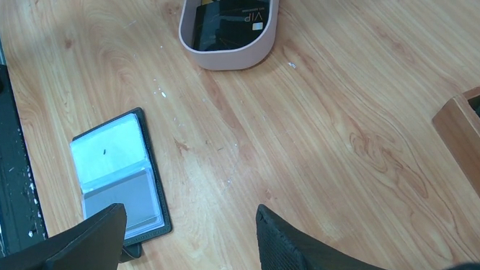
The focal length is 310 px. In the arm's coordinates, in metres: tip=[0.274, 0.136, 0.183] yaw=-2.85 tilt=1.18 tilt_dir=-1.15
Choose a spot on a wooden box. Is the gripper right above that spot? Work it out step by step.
Wooden box: pixel (467, 129)
Going straight down, the gripper lands at: (245, 238)
Error right in the image ≈ 0.177 m
Error up in the image ≈ 0.072 m
Image right, in the arm's axes = (cos(yaw), sin(yaw)) = (cos(-2.85), sin(-2.85)) = (-0.958, -0.287)
Image up, in the arm's axes = (-sin(yaw), cos(yaw)) = (0.287, -0.958)
Move = error right × image right + error up × image up = 0.177 × (-0.958, -0.287) + 0.072 × (0.287, -0.958) = (-0.149, -0.120) m
New position = tip + move = (0.274, 0.136) + (-0.149, -0.120) = (0.125, 0.016) m
Distance to move = √((-0.149)² + (-0.120)²) = 0.191 m
Lined up (within 0.02 m)? 0.191 ≥ 0.02, so no
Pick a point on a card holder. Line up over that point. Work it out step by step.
Card holder: pixel (116, 176)
Going straight down, the gripper lands at: (245, 238)
Error right in the image ≈ -0.146 m
Error up in the image ≈ 0.073 m
Image right, in the arm's axes = (cos(yaw), sin(yaw)) = (cos(-2.85), sin(-2.85)) = (-0.958, -0.287)
Image up, in the arm's axes = (-sin(yaw), cos(yaw)) = (0.287, -0.958)
Move = error right × image right + error up × image up = -0.146 × (-0.958, -0.287) + 0.073 × (0.287, -0.958) = (0.161, -0.028) m
New position = tip + move = (0.274, 0.136) + (0.161, -0.028) = (0.435, 0.108) m
Distance to move = √(0.161² + (-0.028)²) = 0.163 m
Lined up before the move (within 0.02 m)? 0.163 ≥ 0.02, so no
